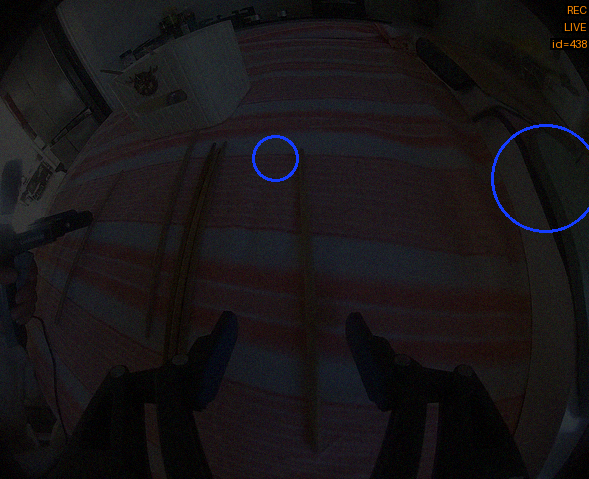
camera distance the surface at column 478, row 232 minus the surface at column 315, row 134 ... -6.7cm
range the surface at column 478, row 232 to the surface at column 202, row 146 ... 28.1cm
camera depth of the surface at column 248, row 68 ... 31.2cm
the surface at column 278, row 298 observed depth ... 14.3cm
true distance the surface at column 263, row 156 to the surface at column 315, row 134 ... 5.6cm
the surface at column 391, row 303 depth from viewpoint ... 12.9cm
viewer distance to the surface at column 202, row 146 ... 22.0cm
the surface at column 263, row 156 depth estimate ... 19.6cm
